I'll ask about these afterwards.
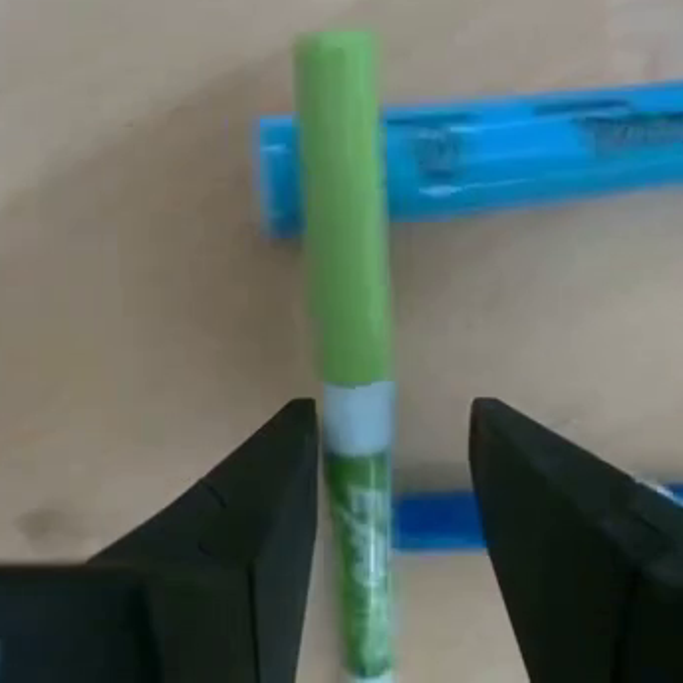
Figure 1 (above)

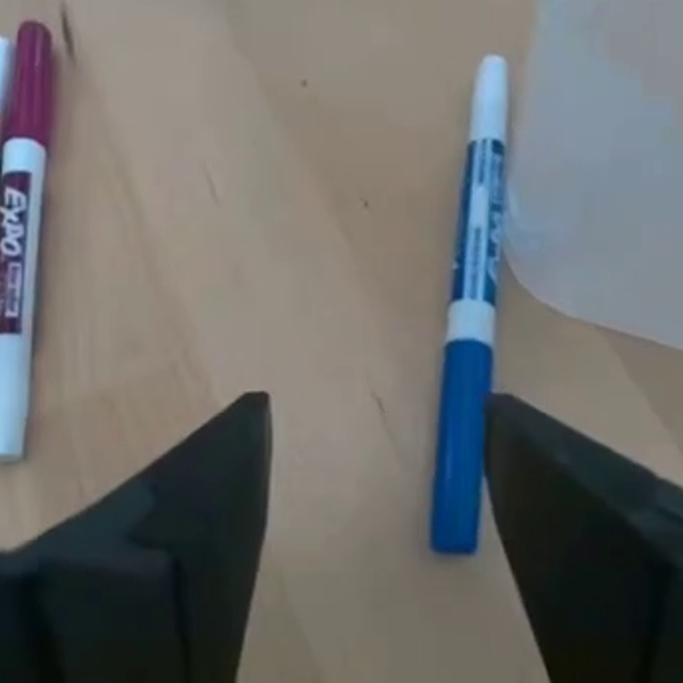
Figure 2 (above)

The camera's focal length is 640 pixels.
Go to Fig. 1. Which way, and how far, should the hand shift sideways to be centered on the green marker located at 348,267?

left 0.7 centimetres

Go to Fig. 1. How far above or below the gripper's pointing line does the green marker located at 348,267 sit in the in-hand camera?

up 3.2 centimetres

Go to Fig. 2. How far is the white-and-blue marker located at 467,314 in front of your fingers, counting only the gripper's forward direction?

5.3 centimetres

